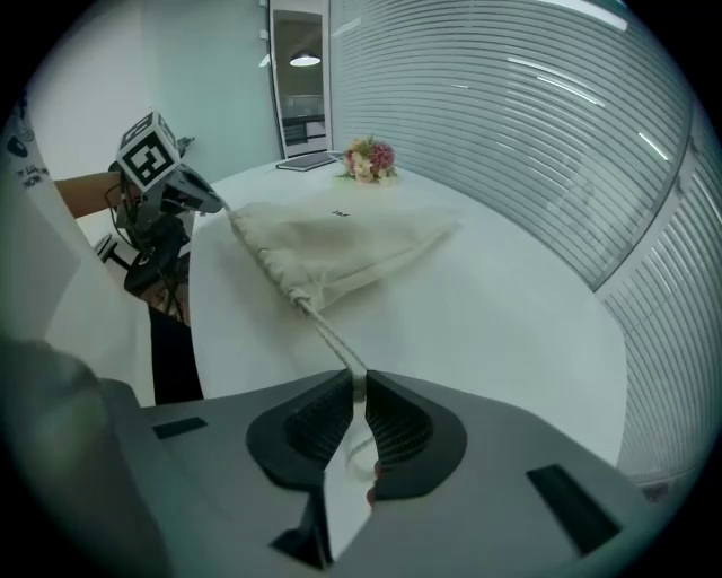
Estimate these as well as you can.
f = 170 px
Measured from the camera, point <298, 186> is 36.5cm away.
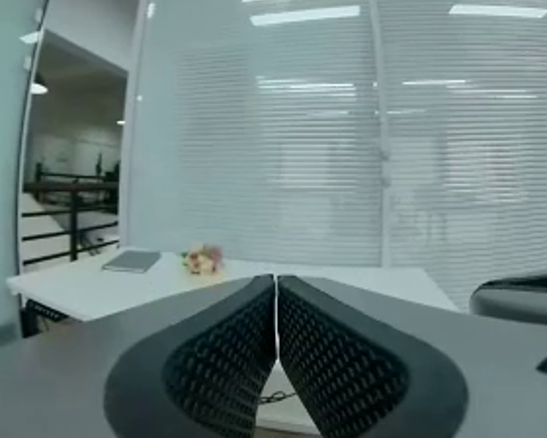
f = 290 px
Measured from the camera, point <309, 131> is 110.6cm away.
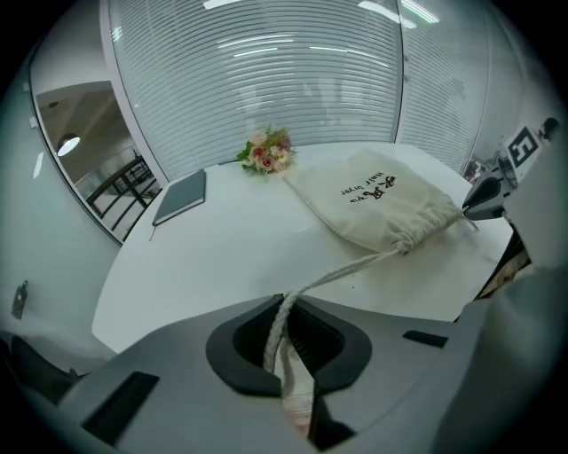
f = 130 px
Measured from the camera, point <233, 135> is 42.6cm away.
